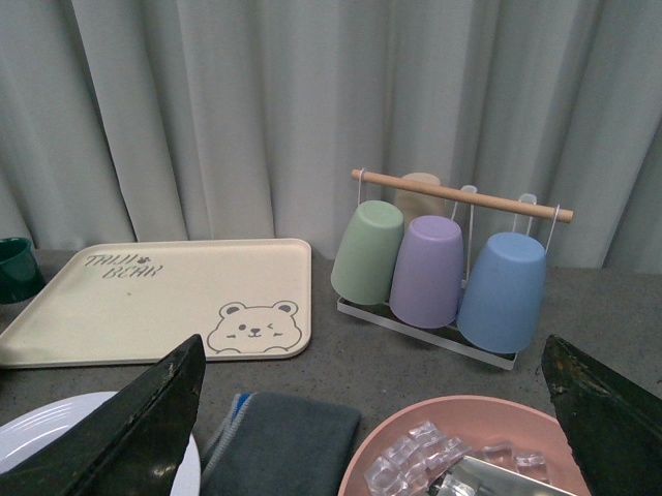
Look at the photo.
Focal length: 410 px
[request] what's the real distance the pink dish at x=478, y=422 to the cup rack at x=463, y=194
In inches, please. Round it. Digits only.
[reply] 10
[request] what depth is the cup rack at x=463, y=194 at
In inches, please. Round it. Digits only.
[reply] 18
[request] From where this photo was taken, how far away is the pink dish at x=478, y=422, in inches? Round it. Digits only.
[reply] 13
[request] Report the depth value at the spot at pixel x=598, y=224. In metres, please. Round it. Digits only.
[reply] 0.62
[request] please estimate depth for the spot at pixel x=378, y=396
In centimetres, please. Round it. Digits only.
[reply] 43
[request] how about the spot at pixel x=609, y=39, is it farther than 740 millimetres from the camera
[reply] no
